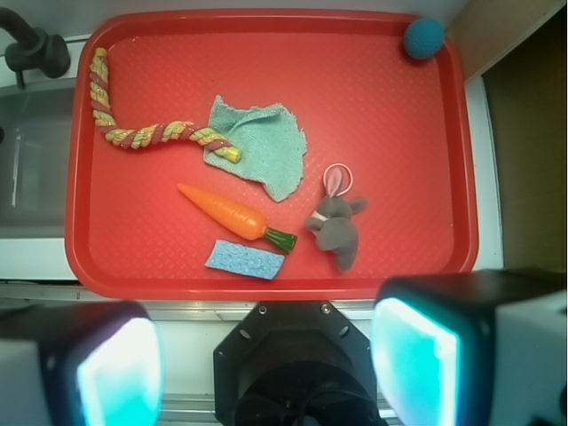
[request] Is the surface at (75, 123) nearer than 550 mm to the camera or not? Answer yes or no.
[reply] yes
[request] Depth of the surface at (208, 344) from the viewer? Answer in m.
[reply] 0.286 m
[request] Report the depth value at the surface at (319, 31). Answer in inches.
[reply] 12.1 in
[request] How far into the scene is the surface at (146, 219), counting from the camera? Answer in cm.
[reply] 29.0 cm
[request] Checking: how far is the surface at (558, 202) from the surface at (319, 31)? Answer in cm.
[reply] 28.4 cm
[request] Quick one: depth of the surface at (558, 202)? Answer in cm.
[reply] 23.1 cm
